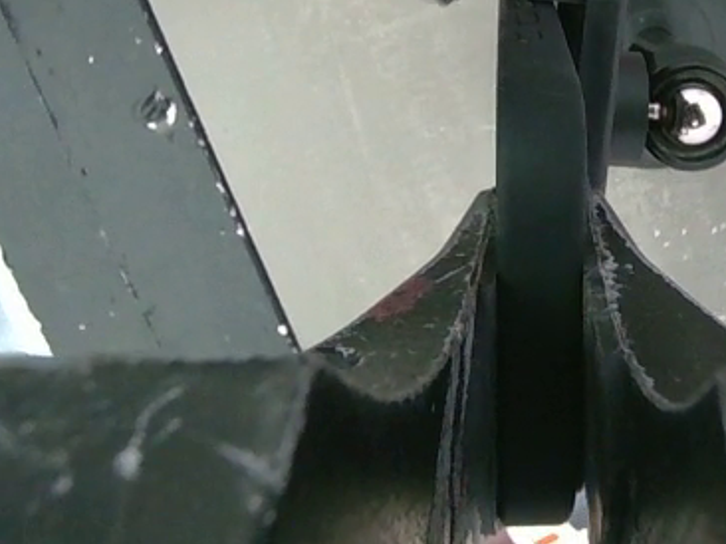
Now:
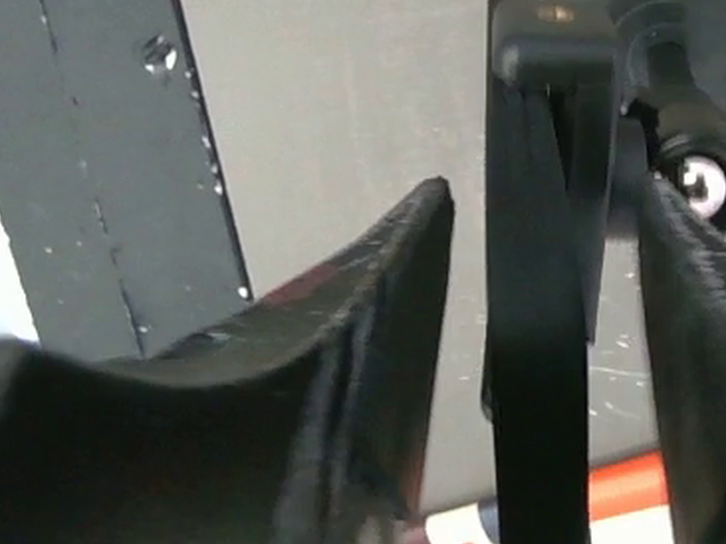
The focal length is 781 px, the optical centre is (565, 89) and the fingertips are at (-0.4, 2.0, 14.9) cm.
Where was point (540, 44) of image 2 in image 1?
out of view
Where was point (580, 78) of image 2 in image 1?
out of view
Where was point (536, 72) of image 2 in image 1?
out of view
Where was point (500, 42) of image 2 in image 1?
out of view
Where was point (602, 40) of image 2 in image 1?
out of view
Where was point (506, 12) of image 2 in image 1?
out of view
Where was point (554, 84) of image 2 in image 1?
[563, 2]
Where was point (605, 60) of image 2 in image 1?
out of view
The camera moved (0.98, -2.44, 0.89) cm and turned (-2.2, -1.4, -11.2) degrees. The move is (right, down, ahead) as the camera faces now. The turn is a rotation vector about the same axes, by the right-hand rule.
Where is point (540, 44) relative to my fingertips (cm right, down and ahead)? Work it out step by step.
In image 1: out of view, so can't triangulate
Estimated depth ~ 14.1 cm
Right of the camera = (x - centre x) * depth / focal length = (540 - 565) * 14.1 / 781 = -0.5 cm
Down from the camera = (y - centre y) * depth / focal length = (44 - 89) * 14.1 / 781 = -0.8 cm
Offset = (right, down, depth) - fingertips = (-0.5, -0.8, 14.1) - (-0.4, 2.0, 14.9) = (-0.1, -2.8, -0.8) cm
Would the fingertips close on that exact spot? no
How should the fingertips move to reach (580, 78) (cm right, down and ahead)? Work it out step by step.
In image 1: out of view, so can't triangulate
Estimated depth ~ 14.1 cm
Right of the camera = (x - centre x) * depth / focal length = (580 - 565) * 14.1 / 781 = 0.3 cm
Down from the camera = (y - centre y) * depth / focal length = (78 - 89) * 14.1 / 781 = -0.2 cm
Offset = (right, down, depth) - fingertips = (0.3, -0.2, 14.1) - (-0.4, 2.0, 14.9) = (0.7, -2.2, -0.8) cm
Would the fingertips close on that exact spot? no
